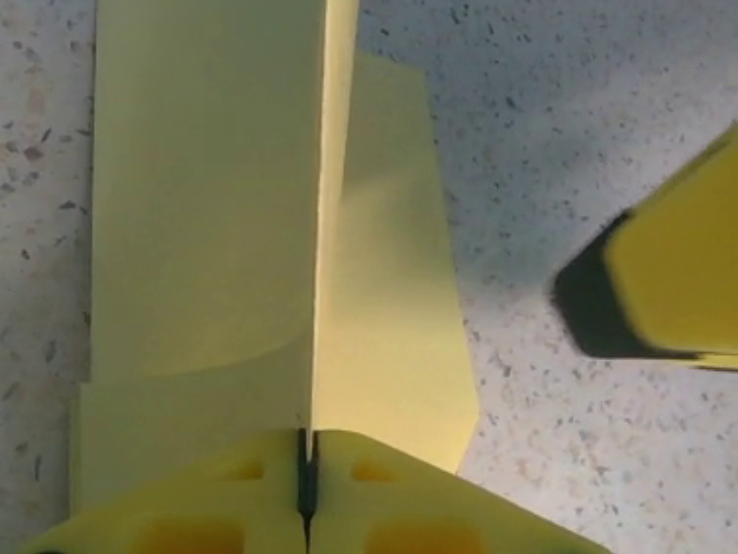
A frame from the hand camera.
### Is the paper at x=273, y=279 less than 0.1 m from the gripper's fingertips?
Yes

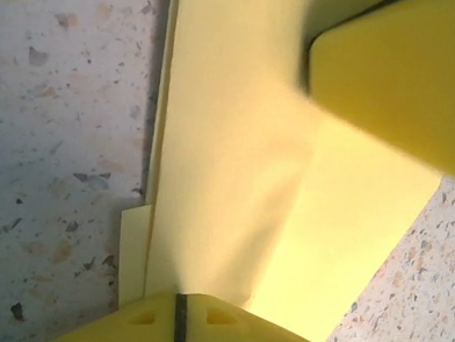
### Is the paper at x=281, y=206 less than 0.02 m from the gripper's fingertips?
No

